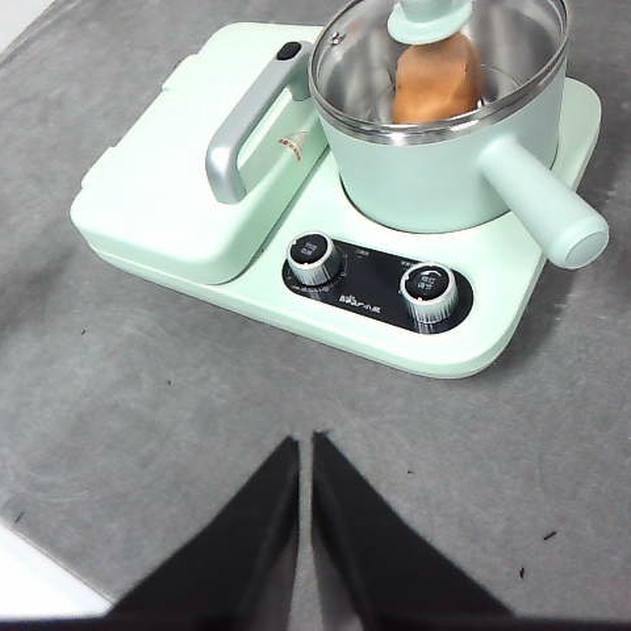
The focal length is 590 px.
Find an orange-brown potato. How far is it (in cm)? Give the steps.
Position in the image: (439, 75)
Edge pixels: (397, 78), (480, 78)
Size in pixels = 480 − 397 = 83 px
True size ≈ 5.1 cm
Distance = focal length × true size / size in pixels = 590 × 5.1 / 83 = 36.3 cm
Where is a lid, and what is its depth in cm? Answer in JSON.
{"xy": [521, 36], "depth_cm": 36.6}
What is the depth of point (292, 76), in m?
0.429
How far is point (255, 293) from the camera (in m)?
0.421
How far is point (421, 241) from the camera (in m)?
0.401
